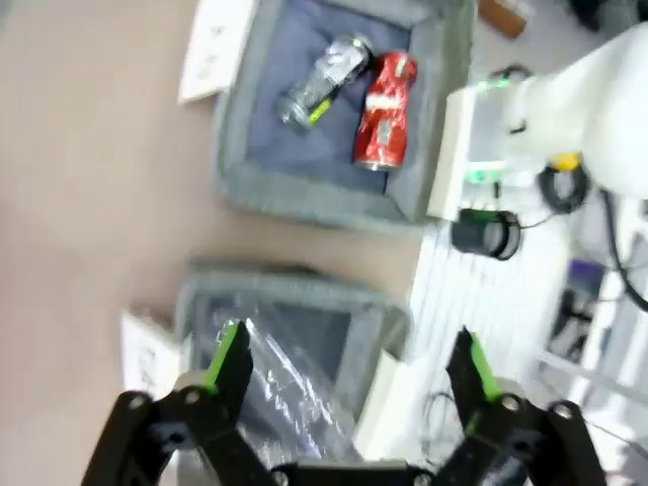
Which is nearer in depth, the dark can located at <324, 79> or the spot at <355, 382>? The dark can located at <324, 79>.
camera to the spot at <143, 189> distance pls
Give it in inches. About 13.9 inches.
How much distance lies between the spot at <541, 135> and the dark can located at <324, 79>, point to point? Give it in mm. About 288 millimeters.
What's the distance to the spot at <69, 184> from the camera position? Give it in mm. About 329 millimeters.
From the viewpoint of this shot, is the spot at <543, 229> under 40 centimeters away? No.
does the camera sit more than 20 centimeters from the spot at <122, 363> Yes.
